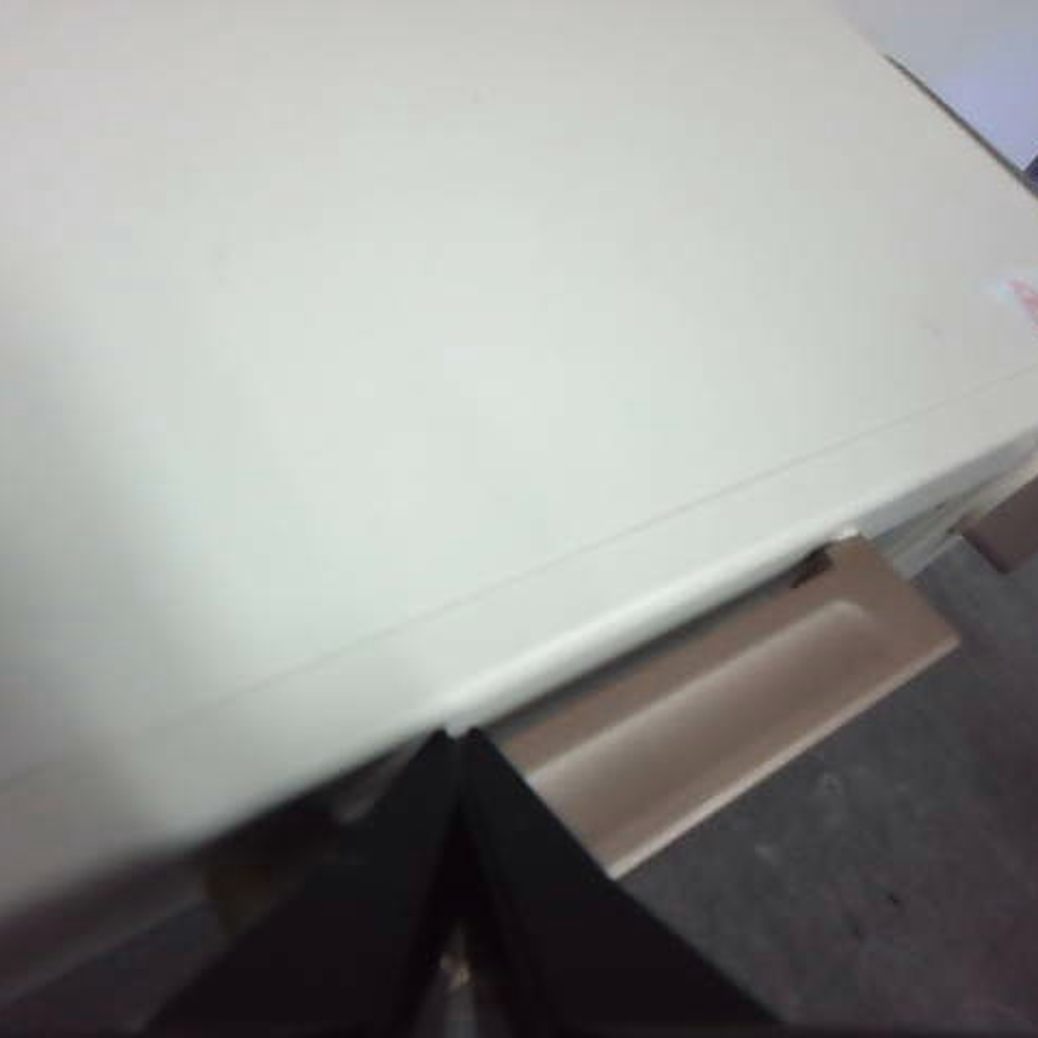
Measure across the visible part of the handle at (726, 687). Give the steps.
Real size ≈ 2.3 cm
Edges: (691, 635), (779, 766)
Size in the image = √((779 - 691)² + (766 - 635)²) = 158 px
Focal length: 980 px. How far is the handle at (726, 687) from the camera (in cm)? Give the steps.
Depth = focal length × real size / size in the image = 980 × 2.3 / 158 = 14.3 cm
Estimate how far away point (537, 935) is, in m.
0.075
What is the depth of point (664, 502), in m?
0.145
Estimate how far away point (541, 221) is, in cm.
17.3
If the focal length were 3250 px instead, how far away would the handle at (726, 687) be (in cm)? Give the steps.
Depth = focal length × real size / size in the image = 3250 × 2.3 / 158 = 47.3 cm
